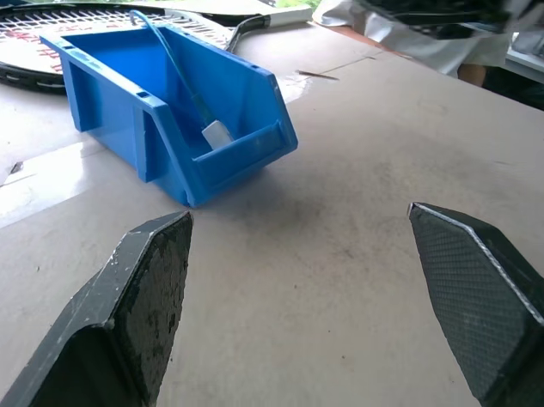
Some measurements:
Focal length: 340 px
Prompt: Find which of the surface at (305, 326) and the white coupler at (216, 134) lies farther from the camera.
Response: The white coupler at (216, 134)

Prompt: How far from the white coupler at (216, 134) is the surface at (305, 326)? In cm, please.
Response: Around 16.0 cm

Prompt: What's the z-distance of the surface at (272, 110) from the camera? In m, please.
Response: Around 0.251 m

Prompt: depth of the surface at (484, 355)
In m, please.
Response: Around 0.068 m

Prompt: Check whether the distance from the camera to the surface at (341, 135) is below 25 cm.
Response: No

